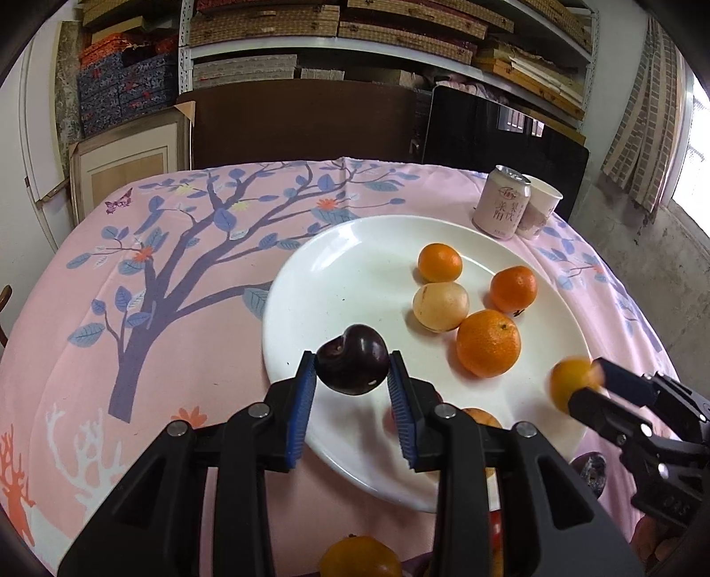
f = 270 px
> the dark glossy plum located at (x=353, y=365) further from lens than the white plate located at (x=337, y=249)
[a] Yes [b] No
[b] No
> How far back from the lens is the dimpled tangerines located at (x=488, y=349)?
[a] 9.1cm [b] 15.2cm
[b] 15.2cm
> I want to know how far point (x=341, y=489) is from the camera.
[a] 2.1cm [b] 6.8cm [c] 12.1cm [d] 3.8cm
[c] 12.1cm
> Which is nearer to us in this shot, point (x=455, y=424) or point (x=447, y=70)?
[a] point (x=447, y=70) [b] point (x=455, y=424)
[b] point (x=455, y=424)
